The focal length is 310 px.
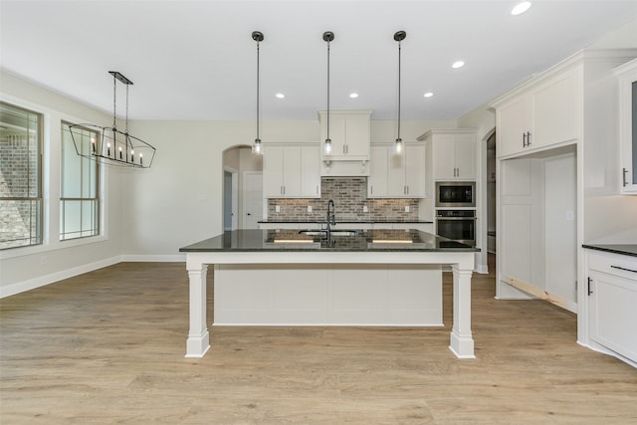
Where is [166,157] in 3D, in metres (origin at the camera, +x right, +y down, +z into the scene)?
(-2.98, -1.07, 5.98)

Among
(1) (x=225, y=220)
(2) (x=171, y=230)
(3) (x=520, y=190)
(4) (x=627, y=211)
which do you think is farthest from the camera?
(1) (x=225, y=220)

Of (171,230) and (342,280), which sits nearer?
(342,280)

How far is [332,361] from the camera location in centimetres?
230

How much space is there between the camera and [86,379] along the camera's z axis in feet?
6.82

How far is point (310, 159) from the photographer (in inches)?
218

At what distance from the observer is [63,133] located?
15.5 feet

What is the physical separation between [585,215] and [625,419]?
153 cm

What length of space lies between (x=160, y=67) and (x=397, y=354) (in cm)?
393

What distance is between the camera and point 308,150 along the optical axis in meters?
5.54

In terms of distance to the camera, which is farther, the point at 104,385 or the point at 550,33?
the point at 550,33

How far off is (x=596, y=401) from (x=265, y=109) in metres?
5.13

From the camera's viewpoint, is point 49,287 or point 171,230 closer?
point 49,287

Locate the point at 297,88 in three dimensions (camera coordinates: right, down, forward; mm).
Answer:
(-295, -1718, 4215)

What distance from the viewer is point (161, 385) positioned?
2010mm

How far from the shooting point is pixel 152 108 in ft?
17.0

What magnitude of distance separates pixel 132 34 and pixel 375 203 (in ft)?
14.4

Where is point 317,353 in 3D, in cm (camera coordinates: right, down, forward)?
(-1, 112, 243)

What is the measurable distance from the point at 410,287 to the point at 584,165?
178 centimetres

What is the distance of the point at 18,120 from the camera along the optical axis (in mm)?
4082

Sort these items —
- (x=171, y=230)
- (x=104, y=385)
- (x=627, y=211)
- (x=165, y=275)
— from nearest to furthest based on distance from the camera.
(x=104, y=385) → (x=627, y=211) → (x=165, y=275) → (x=171, y=230)

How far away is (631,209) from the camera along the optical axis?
257 centimetres

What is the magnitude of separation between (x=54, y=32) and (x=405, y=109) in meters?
4.63
